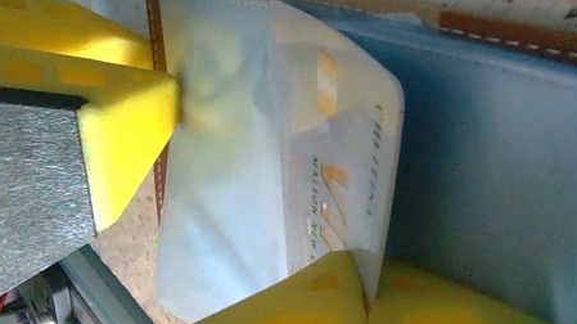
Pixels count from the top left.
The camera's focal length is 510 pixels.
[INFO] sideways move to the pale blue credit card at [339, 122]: 0.2 inches left.
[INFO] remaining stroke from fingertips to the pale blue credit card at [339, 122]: 0.3 inches.
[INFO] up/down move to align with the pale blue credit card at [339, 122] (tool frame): 1.2 inches up.
